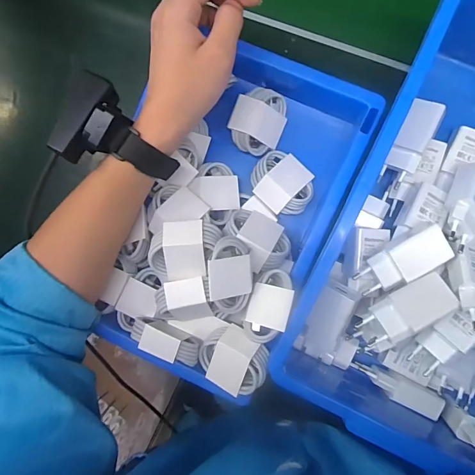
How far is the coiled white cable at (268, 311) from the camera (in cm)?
32.4
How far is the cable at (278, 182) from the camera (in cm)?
37.4
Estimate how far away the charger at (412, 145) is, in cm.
34.5
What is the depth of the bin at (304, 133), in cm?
35.5
